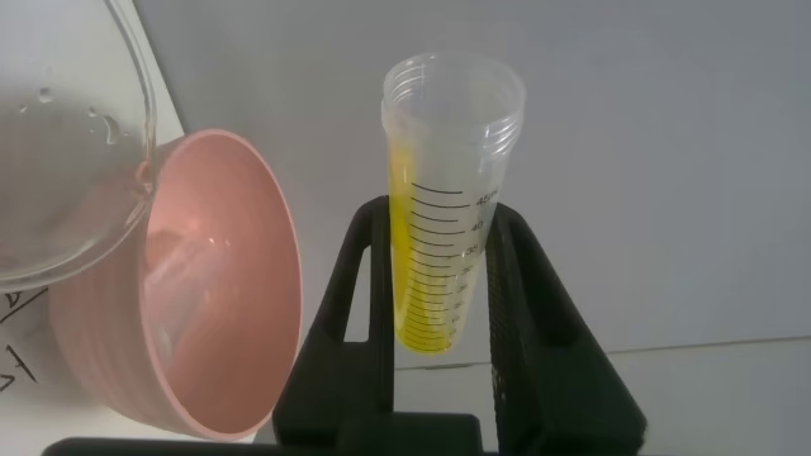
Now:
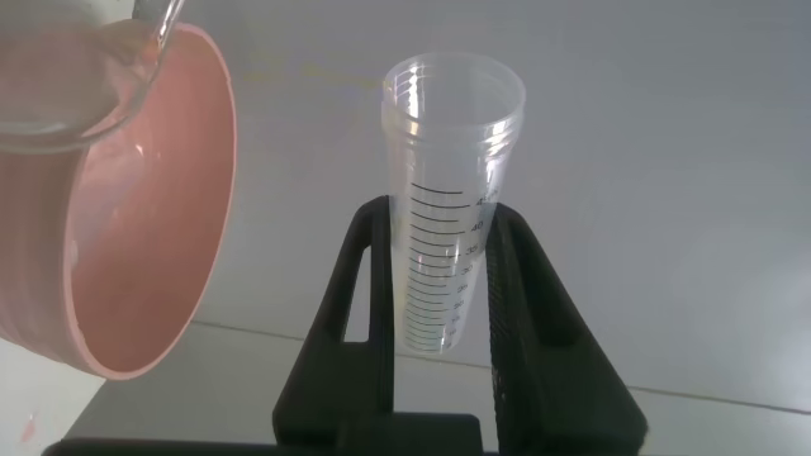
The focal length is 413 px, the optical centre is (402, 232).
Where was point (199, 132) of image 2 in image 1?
[255, 212]
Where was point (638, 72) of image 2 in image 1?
out of view
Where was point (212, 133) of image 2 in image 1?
[265, 210]
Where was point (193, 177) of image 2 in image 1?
[262, 252]
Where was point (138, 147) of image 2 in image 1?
[211, 240]
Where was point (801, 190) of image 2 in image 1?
out of view
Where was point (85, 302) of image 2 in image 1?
[200, 379]
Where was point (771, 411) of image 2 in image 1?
out of view
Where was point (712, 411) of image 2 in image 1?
out of view
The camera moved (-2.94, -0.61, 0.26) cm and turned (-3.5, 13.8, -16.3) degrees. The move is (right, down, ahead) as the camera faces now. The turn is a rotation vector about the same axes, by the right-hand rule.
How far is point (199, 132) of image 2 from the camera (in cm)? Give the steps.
Match in image 1: (255, 212)
Lens distortion: small
Without the rotation = (255, 212) rotated by (3.5, -13.8, 16.3) degrees = (147, 121)
Shift in x = 147 − 199 = -52 px
Pixels from centre = 147 − 402 = -255 px
Depth = (focal length × move right − pixels from centre × move ahead) ÷ shift = (413 × (-2.94) − (-255) × 0.26) ÷ (-52) = (-1214.22 − (-66.3)) ÷ (-52) = -1147.92 ÷ (-52) = 22.1 cm
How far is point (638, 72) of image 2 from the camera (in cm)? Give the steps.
Match in image 1: out of view, so can't triangulate
Depth by eye ≈ 26.3 cm
